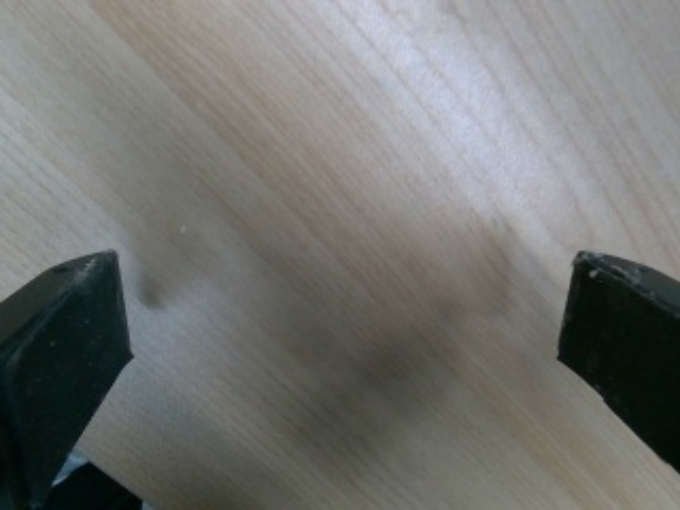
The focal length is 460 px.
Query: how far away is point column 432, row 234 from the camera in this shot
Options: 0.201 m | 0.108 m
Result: 0.108 m
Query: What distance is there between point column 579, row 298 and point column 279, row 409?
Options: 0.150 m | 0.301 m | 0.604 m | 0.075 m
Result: 0.075 m
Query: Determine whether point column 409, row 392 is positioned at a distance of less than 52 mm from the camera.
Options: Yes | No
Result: No
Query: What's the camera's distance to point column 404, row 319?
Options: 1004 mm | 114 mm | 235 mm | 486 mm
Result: 114 mm
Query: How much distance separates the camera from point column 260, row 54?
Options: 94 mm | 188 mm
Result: 94 mm
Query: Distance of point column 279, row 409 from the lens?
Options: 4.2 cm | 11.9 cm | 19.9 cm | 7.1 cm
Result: 11.9 cm
